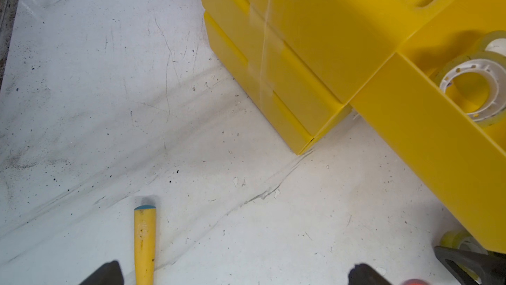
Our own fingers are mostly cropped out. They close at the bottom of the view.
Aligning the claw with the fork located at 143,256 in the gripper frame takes 10.9 centimeters to the left and 14.4 centimeters down.
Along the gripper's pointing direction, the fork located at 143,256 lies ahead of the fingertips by 12.6 centimeters.
